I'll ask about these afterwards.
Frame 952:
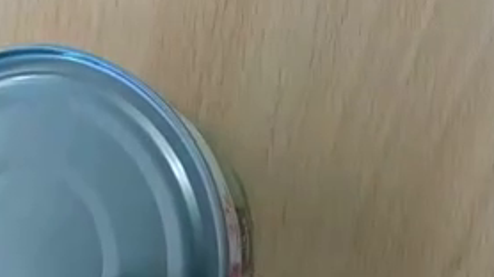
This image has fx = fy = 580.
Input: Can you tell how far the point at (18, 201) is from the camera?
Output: 10.7 cm
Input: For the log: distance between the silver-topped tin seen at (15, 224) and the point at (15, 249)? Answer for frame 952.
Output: 0.5 cm
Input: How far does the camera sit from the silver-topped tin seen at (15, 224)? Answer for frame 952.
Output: 10.6 cm
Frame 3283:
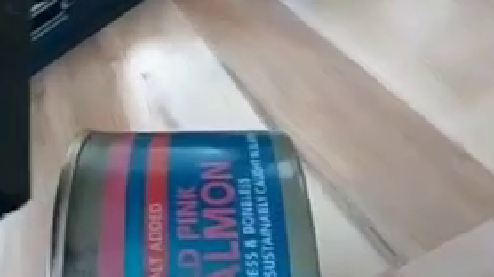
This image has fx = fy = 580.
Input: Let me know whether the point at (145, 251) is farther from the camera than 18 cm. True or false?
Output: false
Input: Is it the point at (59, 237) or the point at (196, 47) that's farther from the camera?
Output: the point at (196, 47)
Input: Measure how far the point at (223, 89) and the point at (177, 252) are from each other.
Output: 19.8 cm
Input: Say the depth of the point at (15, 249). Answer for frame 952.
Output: 10.6 cm
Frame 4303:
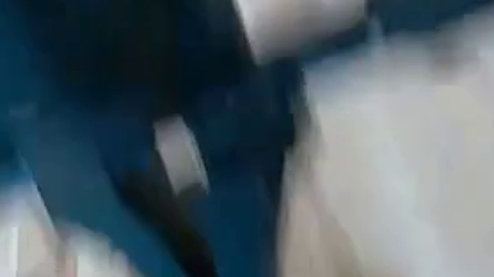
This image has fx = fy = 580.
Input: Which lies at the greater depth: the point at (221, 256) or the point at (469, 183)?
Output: the point at (469, 183)
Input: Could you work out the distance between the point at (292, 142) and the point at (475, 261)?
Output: 14.3 cm
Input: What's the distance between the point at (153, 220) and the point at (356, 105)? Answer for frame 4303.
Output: 19.5 cm
